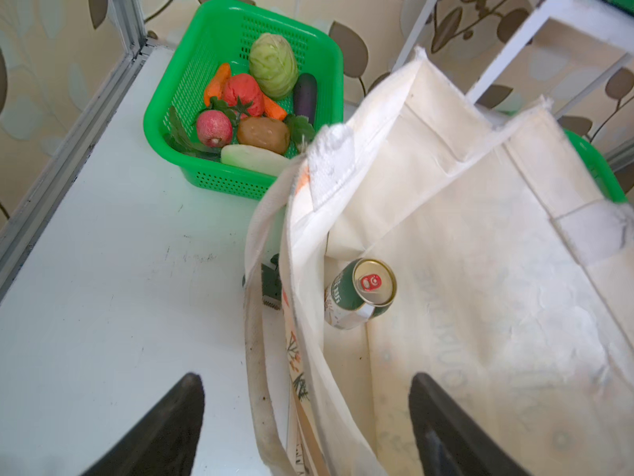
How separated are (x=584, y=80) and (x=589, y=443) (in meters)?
0.69

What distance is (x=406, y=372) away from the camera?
1.052ft

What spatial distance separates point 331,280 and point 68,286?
336 mm

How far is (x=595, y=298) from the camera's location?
0.671 ft

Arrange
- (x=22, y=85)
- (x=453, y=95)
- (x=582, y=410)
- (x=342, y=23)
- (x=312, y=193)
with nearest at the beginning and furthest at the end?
(x=312, y=193) < (x=453, y=95) < (x=582, y=410) < (x=22, y=85) < (x=342, y=23)

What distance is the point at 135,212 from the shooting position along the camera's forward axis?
1.208 ft

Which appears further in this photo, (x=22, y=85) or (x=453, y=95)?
(x=22, y=85)

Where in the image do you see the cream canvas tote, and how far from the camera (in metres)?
(463, 230), 0.262 metres

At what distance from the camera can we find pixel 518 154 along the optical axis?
0.21 m

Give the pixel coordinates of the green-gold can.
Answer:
(359, 293)

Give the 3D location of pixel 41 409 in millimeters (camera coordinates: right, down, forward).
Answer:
(-279, 162, 258)

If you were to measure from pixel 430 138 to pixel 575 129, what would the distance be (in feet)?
2.50

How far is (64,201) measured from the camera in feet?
1.14

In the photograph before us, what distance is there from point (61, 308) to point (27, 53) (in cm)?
32.0

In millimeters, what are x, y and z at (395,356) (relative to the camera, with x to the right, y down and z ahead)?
(98, 138, 335)

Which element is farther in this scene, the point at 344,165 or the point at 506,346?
the point at 506,346

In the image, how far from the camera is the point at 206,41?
1.498 feet

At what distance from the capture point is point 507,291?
0.795 ft

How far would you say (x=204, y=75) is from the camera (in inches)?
18.07
